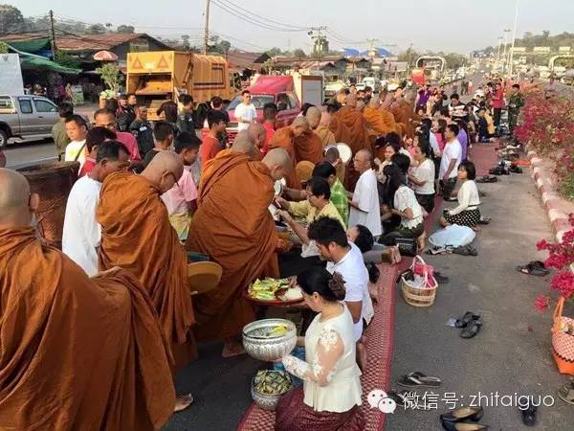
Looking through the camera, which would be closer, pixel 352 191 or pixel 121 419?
pixel 121 419

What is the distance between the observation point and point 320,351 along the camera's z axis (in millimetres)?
2520

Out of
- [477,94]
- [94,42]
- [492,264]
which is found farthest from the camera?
[94,42]

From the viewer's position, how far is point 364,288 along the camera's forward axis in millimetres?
3373

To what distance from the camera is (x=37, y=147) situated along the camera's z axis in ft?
48.4

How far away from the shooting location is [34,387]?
6.46 ft

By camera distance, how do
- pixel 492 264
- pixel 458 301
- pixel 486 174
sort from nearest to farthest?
pixel 458 301 < pixel 492 264 < pixel 486 174

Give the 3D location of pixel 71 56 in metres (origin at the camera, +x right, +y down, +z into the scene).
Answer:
(-13.83, -10.21, 30.92)

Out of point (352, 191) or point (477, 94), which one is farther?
point (477, 94)

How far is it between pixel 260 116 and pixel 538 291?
9554mm

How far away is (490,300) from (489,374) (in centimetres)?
145

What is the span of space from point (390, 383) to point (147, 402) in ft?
6.52

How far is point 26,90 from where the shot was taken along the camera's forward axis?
2327 centimetres

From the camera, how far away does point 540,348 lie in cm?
423

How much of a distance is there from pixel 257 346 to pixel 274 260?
120 centimetres

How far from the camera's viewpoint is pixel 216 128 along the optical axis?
608cm

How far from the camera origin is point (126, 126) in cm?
845

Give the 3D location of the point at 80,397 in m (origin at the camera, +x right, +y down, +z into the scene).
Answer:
(-0.91, 0.81, 2.14)

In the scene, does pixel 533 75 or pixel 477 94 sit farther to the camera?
pixel 533 75

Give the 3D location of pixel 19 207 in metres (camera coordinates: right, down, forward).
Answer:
(-1.13, -0.03, 2.04)

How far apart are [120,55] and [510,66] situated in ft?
132

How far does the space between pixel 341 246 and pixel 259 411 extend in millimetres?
1315

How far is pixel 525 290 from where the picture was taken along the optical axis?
5.36 meters
